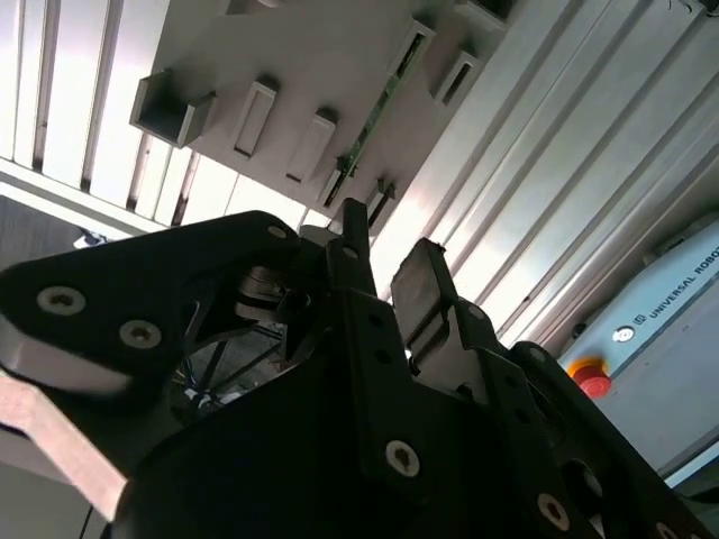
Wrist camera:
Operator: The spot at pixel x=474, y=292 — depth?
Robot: 41.3 cm
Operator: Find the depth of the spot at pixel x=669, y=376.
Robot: 41.1 cm
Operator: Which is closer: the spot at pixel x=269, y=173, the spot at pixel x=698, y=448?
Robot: the spot at pixel x=269, y=173
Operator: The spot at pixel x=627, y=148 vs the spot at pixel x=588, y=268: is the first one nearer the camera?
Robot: yes
